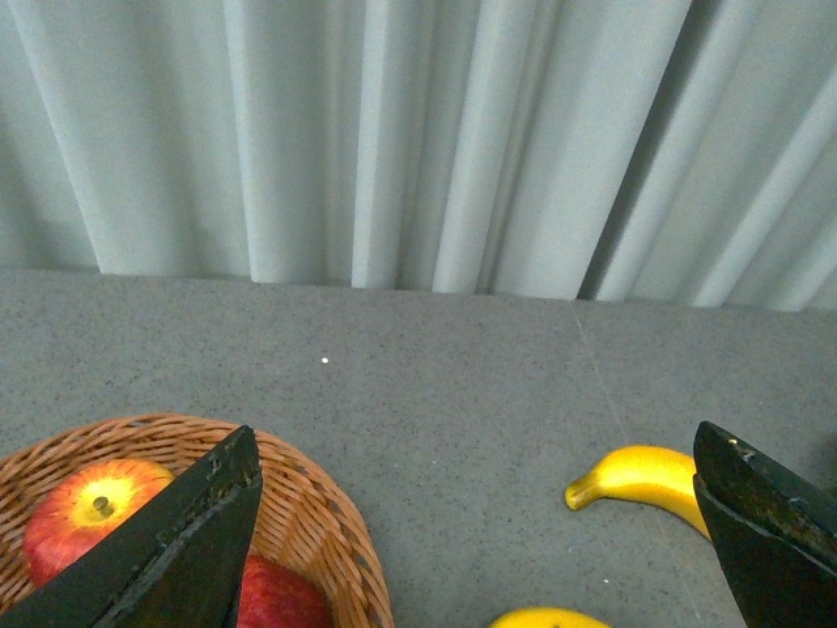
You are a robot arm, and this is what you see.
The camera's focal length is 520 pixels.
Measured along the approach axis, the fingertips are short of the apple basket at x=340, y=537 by 0.095 m.
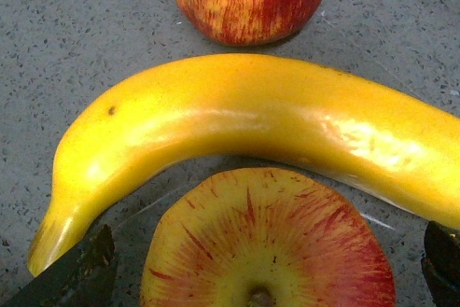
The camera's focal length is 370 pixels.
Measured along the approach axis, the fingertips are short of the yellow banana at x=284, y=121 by 0.041 m.
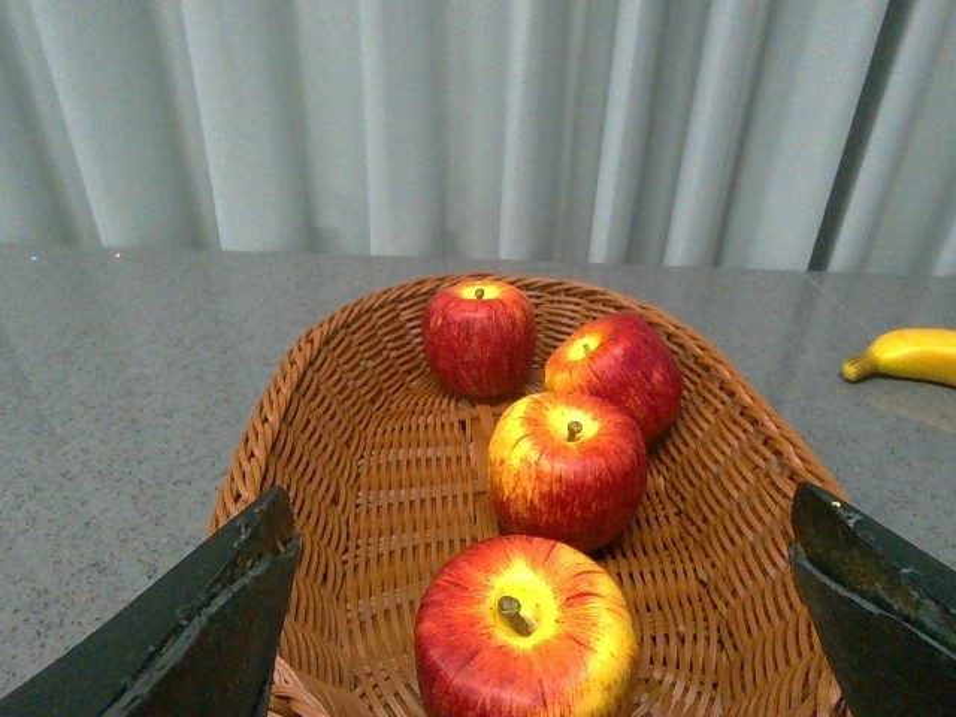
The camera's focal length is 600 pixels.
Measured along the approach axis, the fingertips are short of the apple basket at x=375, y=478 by 0.168 m.
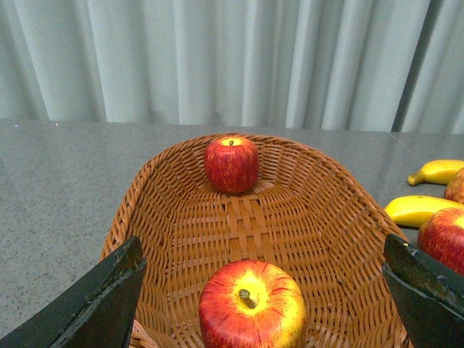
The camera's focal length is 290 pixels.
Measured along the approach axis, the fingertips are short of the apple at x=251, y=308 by 0.034 m.
